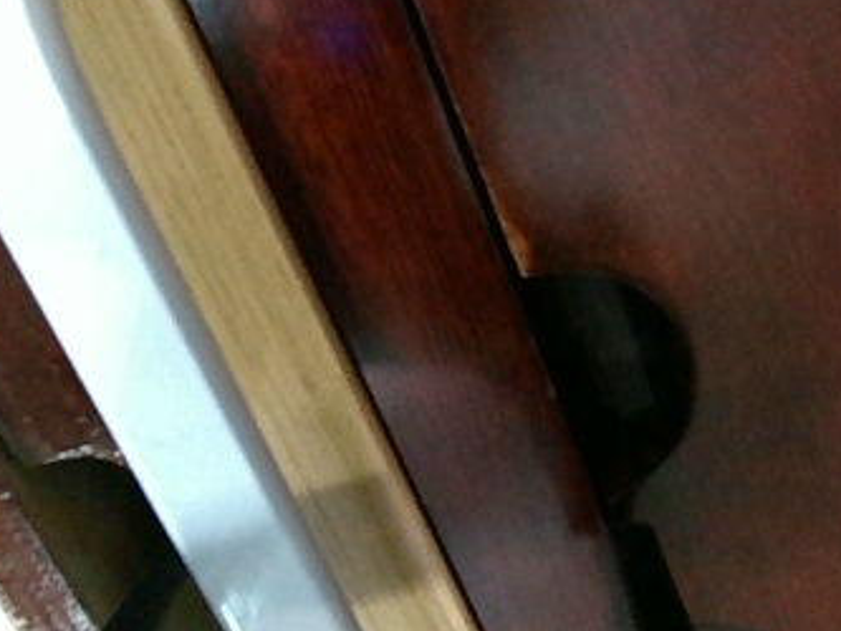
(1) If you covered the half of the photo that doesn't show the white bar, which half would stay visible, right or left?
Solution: Left.
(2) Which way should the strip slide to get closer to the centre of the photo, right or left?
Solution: Right.
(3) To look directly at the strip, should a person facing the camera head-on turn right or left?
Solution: Right.
